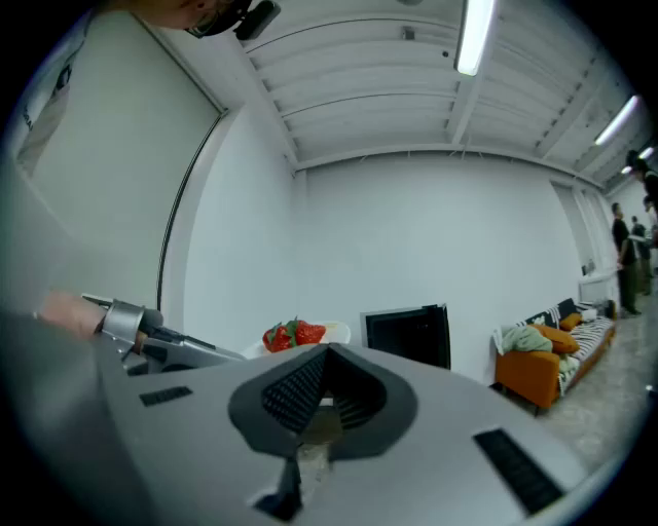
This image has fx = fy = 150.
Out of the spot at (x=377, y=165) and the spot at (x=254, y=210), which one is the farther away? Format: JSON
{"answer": "spot at (x=377, y=165)"}
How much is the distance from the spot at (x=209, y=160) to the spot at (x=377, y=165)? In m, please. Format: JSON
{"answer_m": 1.76}
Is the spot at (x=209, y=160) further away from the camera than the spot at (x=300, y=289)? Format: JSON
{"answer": false}
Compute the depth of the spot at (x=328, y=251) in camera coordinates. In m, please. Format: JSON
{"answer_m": 1.53}
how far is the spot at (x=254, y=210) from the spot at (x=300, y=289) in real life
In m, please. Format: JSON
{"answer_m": 0.82}
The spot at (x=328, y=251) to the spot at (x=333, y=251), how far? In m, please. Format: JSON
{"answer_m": 0.05}
